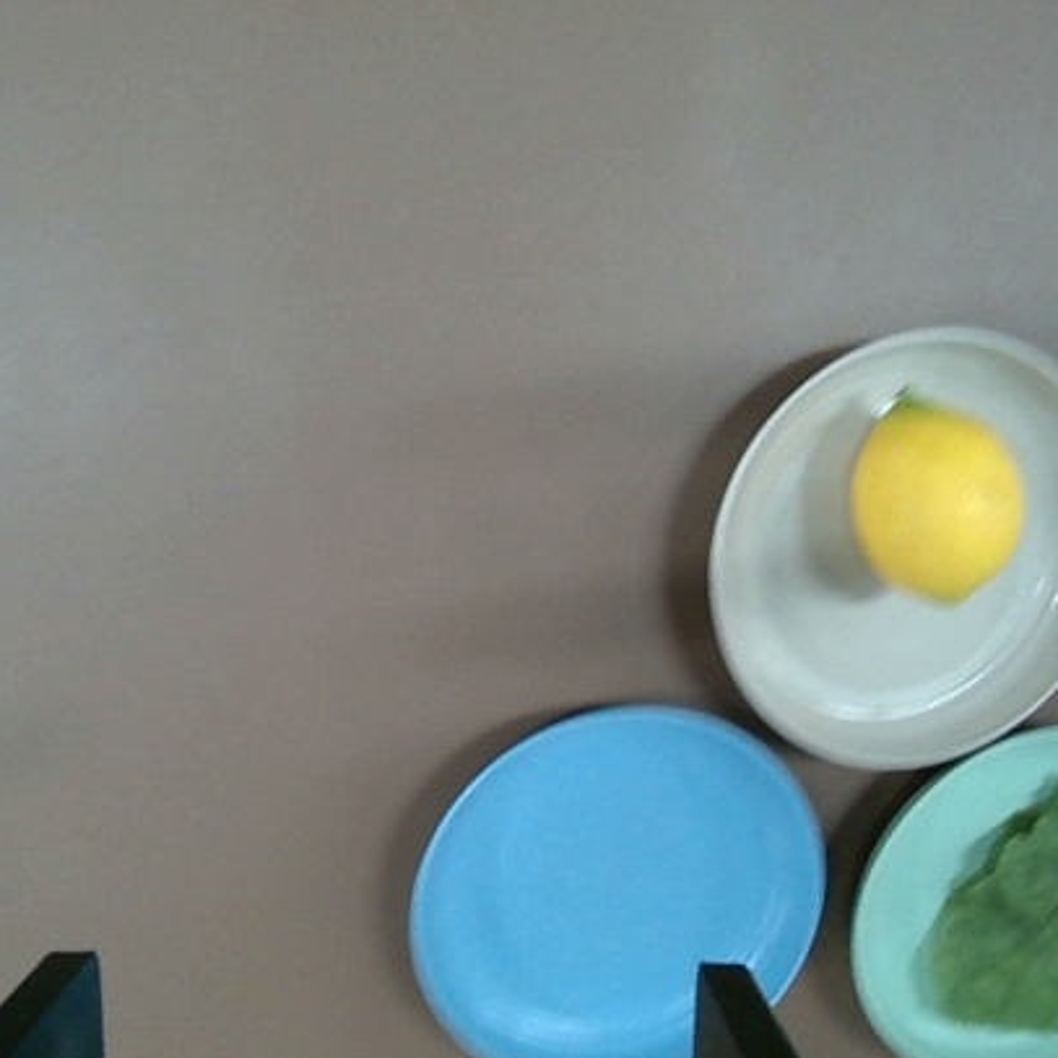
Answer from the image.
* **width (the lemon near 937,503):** 70 mm.
